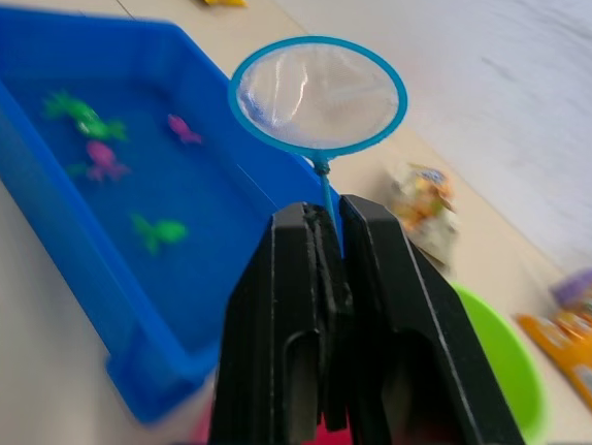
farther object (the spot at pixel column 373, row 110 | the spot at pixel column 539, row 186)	spot at pixel column 539, row 186
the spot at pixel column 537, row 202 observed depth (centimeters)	70.2
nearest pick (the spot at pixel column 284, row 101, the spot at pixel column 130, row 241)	spot at pixel column 284, row 101
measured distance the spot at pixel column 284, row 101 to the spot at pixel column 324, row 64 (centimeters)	2.8
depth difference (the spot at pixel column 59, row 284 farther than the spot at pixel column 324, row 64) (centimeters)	7.1
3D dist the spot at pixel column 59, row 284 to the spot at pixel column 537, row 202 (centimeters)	72.8
